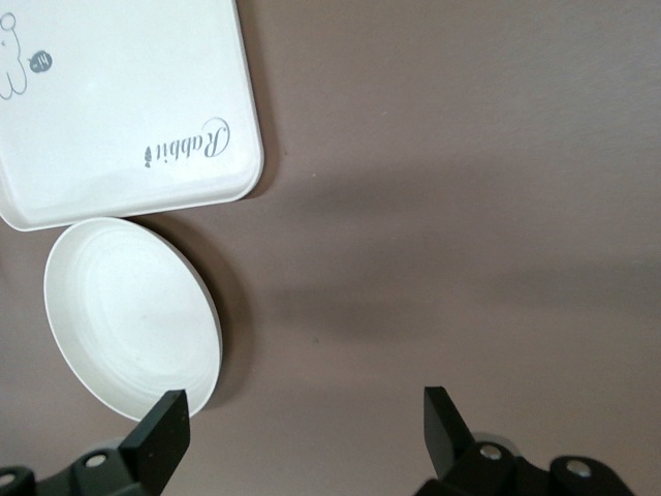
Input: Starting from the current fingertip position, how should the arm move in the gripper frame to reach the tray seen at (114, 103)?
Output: 6.4 in left; 6.2 in up; 6.9 in forward
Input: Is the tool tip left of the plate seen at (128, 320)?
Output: nope
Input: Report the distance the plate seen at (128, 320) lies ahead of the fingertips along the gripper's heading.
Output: around 8.6 in
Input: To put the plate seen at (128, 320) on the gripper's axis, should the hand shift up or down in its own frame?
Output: down
